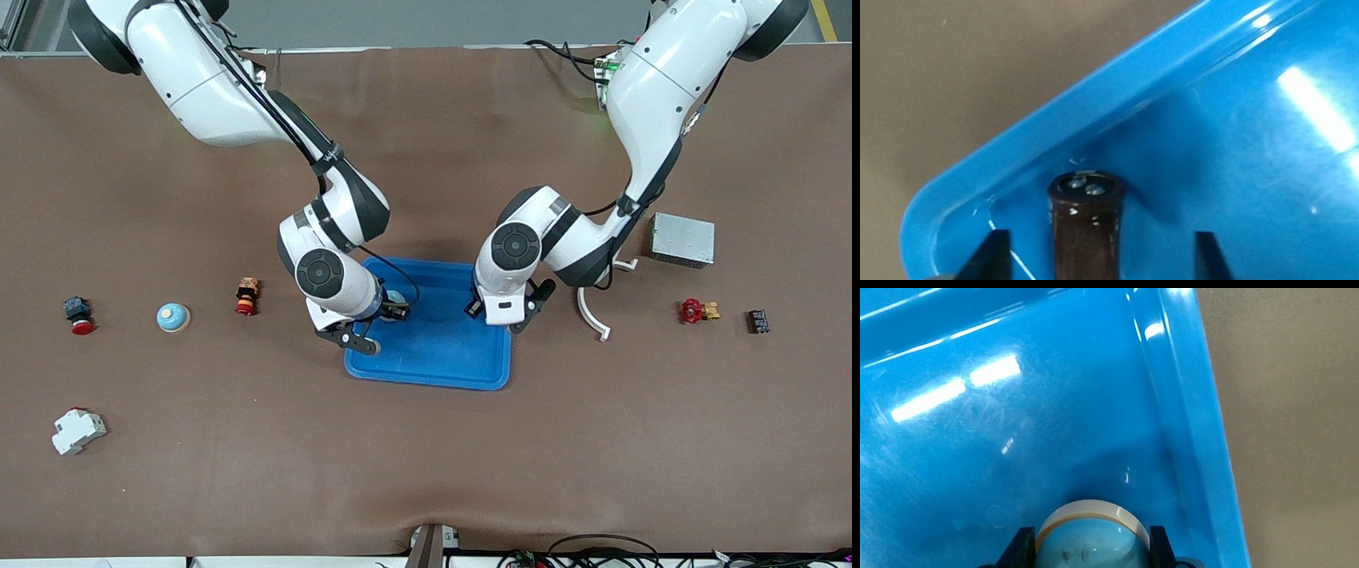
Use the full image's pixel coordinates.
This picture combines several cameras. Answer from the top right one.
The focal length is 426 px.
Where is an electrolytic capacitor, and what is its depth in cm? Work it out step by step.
Position in the image: (1087, 262)
Edge pixels: (1054, 257), (1119, 257)
Span in the image = 1119 - 1054 = 65 px
Physical span: about 2.4 cm
Distance = focal length * physical span / span in the image = 426 * 2.4 / 65 = 15.7 cm
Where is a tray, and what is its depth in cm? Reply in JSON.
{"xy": [1158, 65], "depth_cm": 13.4}
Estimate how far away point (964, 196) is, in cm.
15.1
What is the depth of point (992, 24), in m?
0.167
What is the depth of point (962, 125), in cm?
17.8
